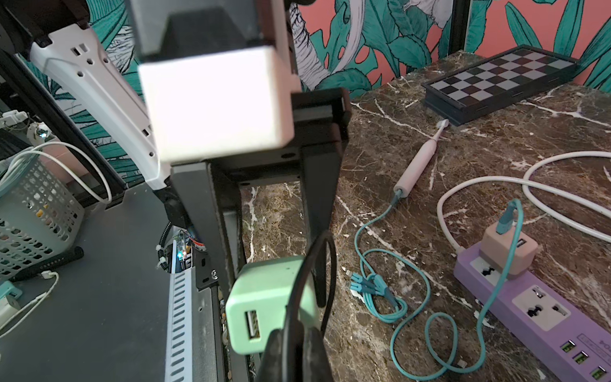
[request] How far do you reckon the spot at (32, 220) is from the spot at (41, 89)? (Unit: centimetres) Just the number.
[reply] 25.0
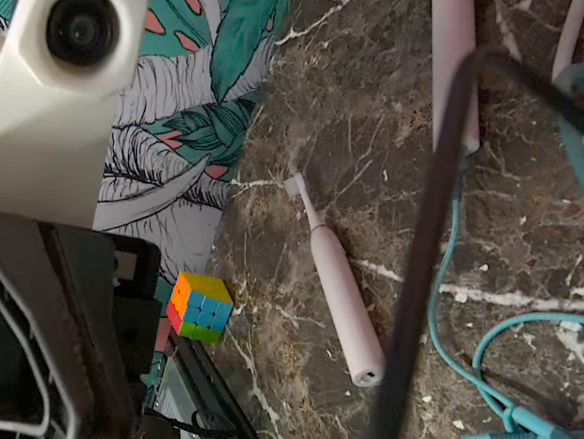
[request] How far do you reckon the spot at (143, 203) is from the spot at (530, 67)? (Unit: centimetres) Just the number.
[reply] 47.3
